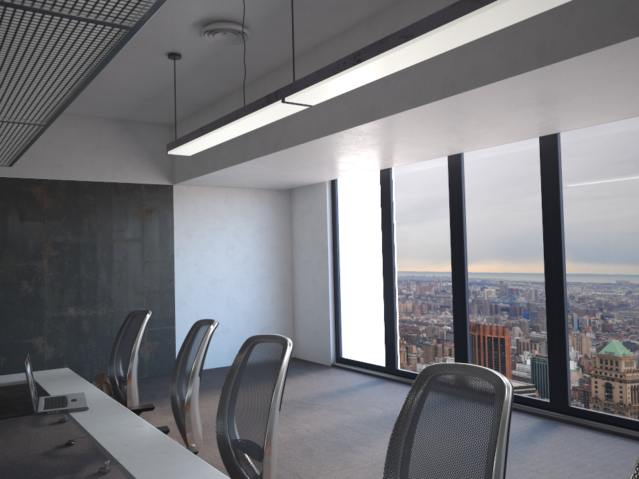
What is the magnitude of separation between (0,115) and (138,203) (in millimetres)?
4658

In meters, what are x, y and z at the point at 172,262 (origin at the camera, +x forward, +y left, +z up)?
(7.95, 1.99, -0.31)

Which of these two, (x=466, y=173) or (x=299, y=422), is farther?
(x=466, y=173)

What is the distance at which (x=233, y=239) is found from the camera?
27.9 feet

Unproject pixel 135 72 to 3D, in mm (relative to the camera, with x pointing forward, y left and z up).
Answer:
(5690, 1783, 1622)

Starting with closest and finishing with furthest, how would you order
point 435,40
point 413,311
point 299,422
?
1. point 435,40
2. point 299,422
3. point 413,311

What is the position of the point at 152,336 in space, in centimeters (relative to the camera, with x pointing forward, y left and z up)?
(777, 219, -127)

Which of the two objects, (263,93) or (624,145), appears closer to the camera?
(624,145)

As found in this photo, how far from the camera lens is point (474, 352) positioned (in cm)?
620

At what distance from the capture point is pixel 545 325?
5.50 meters

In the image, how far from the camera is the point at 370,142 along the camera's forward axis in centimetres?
535

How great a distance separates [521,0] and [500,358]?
4408 millimetres

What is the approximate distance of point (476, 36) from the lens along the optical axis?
254 centimetres

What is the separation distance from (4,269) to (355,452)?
15.4 feet

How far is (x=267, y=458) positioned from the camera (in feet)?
7.88

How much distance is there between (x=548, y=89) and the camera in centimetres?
373

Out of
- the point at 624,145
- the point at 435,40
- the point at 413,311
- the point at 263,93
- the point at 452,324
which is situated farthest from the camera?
the point at 413,311

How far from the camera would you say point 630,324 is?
485cm

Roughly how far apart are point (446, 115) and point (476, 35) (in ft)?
6.10

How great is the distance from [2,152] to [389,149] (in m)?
3.32

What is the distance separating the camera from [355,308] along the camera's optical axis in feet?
25.8

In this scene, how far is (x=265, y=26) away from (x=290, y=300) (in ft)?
16.6

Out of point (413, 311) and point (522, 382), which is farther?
point (413, 311)
